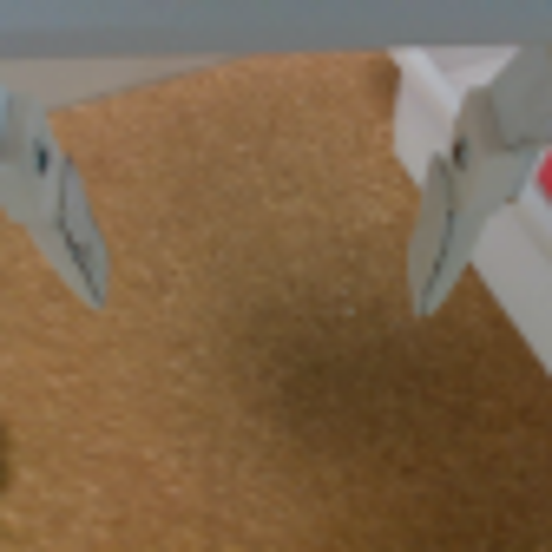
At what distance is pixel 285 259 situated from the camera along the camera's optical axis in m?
0.406

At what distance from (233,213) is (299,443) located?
14.8cm

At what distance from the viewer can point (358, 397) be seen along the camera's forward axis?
0.364 m

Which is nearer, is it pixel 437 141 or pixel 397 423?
pixel 397 423

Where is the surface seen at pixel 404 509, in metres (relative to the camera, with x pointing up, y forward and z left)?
(-0.112, 0.336, -0.059)

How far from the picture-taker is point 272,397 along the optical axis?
1.184 ft

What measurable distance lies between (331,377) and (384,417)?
1.34 inches

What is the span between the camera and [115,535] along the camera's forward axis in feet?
1.055

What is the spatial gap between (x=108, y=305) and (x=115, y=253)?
0.114 ft

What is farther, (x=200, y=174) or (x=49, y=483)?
(x=200, y=174)

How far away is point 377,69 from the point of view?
494mm

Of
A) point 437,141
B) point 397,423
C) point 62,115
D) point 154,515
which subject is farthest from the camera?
point 62,115

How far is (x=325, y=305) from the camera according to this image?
0.391 metres

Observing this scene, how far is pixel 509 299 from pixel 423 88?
0.419ft

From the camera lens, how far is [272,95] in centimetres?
47.6

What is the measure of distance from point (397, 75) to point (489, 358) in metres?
0.219

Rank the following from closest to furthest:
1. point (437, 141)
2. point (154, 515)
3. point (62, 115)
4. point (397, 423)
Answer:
point (154, 515) → point (397, 423) → point (437, 141) → point (62, 115)

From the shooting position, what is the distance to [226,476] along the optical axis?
0.338m

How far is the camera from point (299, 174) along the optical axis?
0.441m

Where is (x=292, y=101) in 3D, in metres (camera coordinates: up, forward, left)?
(0.120, 0.474, -0.007)

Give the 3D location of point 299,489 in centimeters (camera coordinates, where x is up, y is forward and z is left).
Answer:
(-10.4, 33.7, -0.8)

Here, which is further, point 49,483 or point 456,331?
point 456,331

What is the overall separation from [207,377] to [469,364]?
0.143 meters
